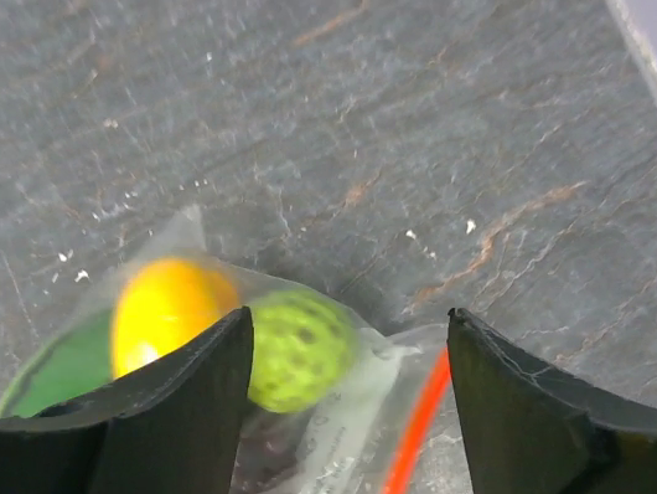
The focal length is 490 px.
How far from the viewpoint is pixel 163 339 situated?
26.0 cm

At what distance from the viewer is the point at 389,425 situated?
33.3 centimetres

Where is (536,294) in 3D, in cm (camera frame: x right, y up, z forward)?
(15.5, -3.6, 35.2)

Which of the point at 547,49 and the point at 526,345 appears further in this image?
the point at 547,49

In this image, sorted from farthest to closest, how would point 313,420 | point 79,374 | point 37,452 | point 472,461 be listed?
point 79,374
point 313,420
point 472,461
point 37,452

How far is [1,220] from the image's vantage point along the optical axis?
0.427m

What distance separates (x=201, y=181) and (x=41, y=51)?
23.0 cm

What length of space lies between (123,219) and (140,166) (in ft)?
0.162

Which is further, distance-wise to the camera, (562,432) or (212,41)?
(212,41)

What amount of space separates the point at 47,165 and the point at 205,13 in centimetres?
20.6

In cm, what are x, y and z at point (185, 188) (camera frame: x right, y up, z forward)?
(-12.0, 5.0, 41.7)

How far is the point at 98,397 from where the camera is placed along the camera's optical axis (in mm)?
83

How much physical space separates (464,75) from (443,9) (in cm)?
7.7

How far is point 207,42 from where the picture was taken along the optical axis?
1.538 feet

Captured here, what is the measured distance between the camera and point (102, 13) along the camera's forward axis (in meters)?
0.497

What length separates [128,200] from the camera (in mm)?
419

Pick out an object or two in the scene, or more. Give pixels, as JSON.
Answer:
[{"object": "yellow-green bumpy ball", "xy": [293, 349]}]

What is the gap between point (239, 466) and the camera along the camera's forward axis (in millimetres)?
333
